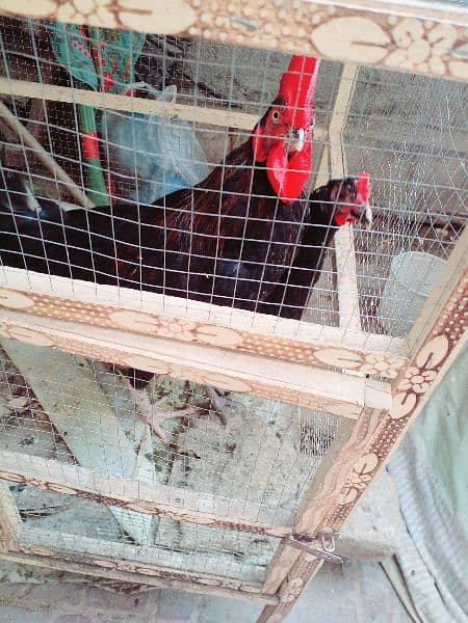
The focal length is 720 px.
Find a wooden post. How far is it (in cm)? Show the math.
Position in the image: (347, 229)
Endpoints: (343, 68), (347, 329)
Span in pixels = √((347 − 343)² + (329 − 68)²) = 261 px
True span ≈ 38.3 cm
Distance from the camera = focal length × true span ÷ span in pixels = 720 × 38.3 ÷ 261 = 105.7 cm
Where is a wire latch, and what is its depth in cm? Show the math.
Position in the image: (316, 545)
Endpoints: (287, 537), (342, 559)
Span in pixels = √((342 − 287)² + (559 − 537)²) = 59 px
True span ≈ 8.0 cm
Distance from the camera = focal length × true span ÷ span in pixels = 720 × 8.0 ÷ 59 = 97.6 cm
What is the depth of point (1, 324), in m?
0.836
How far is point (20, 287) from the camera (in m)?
0.801
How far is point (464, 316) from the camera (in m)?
0.727
